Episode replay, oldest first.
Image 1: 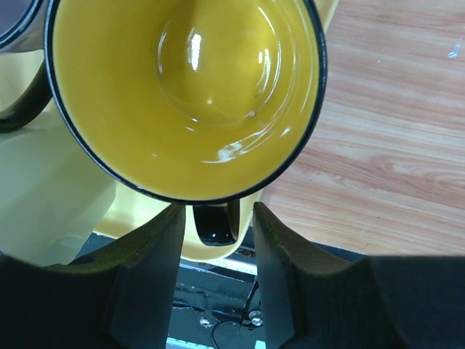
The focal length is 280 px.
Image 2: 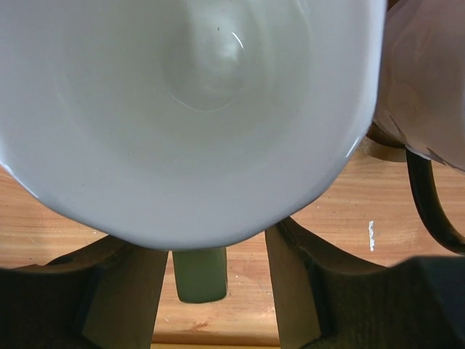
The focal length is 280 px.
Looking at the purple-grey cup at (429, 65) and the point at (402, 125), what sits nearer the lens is the purple-grey cup at (429, 65).
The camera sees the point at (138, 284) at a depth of 9.4 cm.
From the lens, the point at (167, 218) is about 6.7 cm away.
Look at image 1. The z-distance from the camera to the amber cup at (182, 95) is 15.0 cm.
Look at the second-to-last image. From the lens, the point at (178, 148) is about 12.6 cm away.
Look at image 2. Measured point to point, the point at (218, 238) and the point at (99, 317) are 3.4 cm apart.
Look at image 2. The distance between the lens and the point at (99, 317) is 6.7 cm.
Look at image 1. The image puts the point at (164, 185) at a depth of 10.7 cm.
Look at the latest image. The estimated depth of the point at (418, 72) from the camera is 10.1 cm.
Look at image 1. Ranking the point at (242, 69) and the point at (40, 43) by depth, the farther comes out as the point at (242, 69).
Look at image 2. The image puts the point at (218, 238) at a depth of 6.6 cm.
